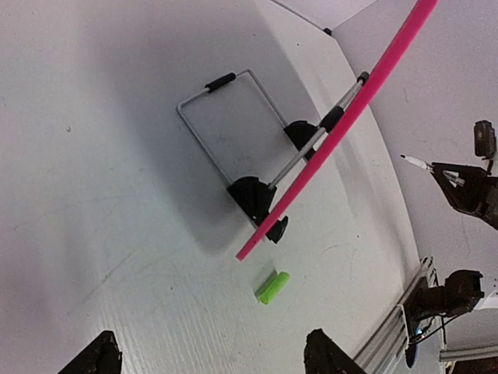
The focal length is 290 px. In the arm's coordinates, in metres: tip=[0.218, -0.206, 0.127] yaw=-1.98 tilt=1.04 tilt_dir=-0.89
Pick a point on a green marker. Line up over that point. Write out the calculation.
Green marker: pixel (271, 287)
Spot straight below the gripper: (107, 327)
Error right in the picture ~ 0.155 m
Error up in the picture ~ 0.041 m
Picture right, in the arm's axes = (cos(yaw), sin(yaw)) = (cos(-1.98), sin(-1.98)) = (-0.398, -0.917)
Picture up, in the arm's axes = (-sin(yaw), cos(yaw)) = (0.917, -0.398)
Move = error right * picture right + error up * picture up = 0.155 * (-0.398, -0.917) + 0.041 * (0.917, -0.398) = (-0.024, -0.158) m
Target = tip + move = (0.218, -0.206) + (-0.024, -0.158) = (0.194, -0.364) m
Length of the move = sqrt((-0.024)**2 + (-0.158)**2) = 0.160 m
Already lined up (within 0.02 m)? 0.160 >= 0.02, so no
